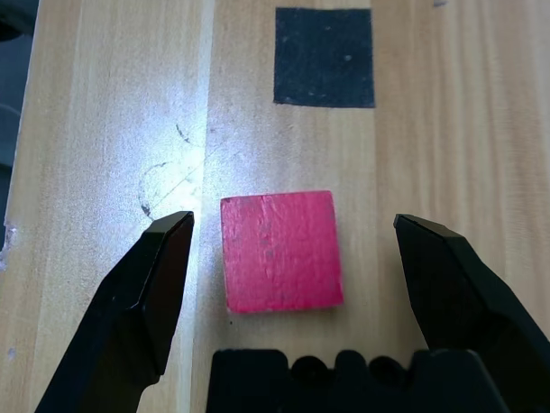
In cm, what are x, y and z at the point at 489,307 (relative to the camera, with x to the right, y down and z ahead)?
(4.8, 2.3, 8.0)

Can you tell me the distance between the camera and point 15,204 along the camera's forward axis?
0.164 metres

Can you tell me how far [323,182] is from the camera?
0.560 ft

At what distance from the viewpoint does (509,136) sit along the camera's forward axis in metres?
0.172

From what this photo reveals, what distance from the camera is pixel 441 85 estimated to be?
0.593ft

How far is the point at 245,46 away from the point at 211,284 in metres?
0.122

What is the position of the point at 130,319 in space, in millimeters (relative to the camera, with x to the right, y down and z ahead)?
(-32, 25, 78)

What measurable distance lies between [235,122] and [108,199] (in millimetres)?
72

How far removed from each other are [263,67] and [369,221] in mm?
94

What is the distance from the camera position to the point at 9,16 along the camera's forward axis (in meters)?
0.337

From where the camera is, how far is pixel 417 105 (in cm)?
17.9

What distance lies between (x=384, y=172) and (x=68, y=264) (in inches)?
5.98

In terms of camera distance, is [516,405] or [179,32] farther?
[179,32]

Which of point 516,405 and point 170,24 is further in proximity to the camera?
point 170,24

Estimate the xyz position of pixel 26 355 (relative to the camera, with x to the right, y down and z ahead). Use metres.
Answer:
(-0.106, 0.064, 0.147)

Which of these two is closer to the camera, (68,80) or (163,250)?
(163,250)

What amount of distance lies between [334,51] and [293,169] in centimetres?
6.6

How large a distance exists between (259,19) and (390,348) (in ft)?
0.567

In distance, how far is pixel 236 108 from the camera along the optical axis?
17.9cm

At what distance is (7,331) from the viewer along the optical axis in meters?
0.149

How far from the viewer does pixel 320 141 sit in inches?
6.91
